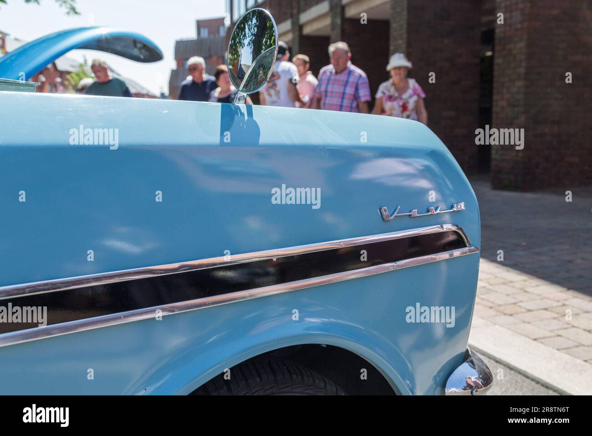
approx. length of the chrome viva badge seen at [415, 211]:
0.17 m
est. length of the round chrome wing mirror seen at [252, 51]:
0.19 m
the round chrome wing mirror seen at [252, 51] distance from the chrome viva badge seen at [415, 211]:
0.45 m
